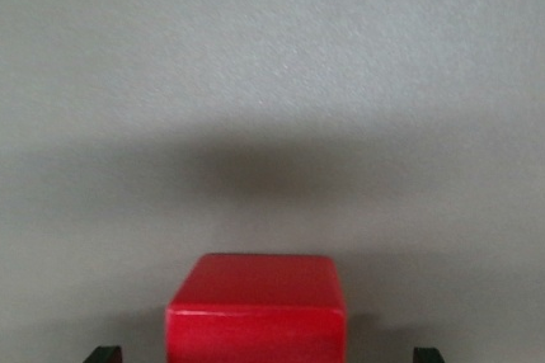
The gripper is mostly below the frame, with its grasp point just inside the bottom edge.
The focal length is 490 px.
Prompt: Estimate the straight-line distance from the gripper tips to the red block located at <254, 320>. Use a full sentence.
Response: Distance from the claw tips to the red block located at <254, 320> is estimated at 0.04 metres.

